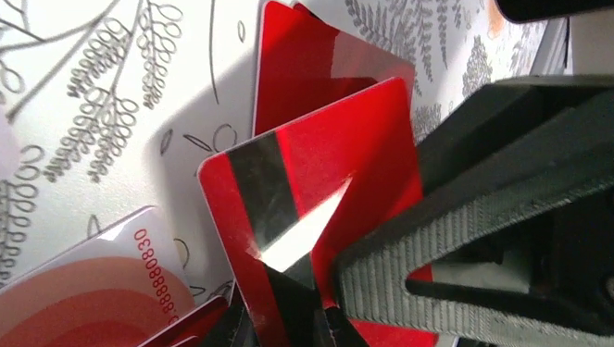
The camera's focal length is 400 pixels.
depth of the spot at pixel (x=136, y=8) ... 6.6cm
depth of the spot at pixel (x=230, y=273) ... 9.3cm
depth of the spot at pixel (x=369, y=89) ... 9.1cm
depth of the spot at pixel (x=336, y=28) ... 11.4cm
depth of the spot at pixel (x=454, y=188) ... 9.3cm
